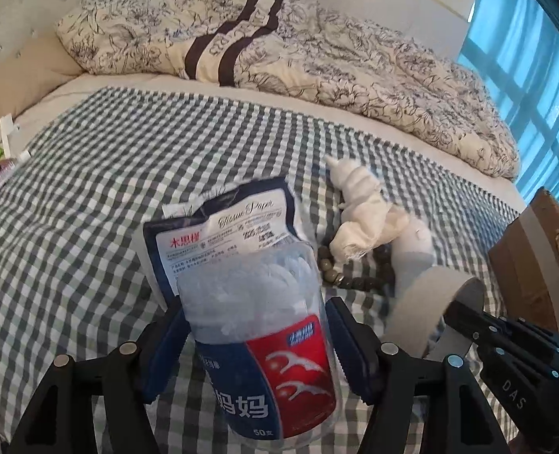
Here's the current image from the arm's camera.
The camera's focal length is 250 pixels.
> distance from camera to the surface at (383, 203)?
It's 21.0 cm away.
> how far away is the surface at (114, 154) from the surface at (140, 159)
The distance is about 4.3 cm.
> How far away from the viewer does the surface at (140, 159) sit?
Estimated at 25.6 cm.
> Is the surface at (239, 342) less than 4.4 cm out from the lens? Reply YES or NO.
NO
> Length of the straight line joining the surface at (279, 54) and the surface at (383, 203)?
Estimated: 46.4 cm.
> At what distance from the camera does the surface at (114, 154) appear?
That's 25.2 cm.
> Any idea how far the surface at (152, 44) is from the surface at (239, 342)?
Around 65.4 cm, point to point.
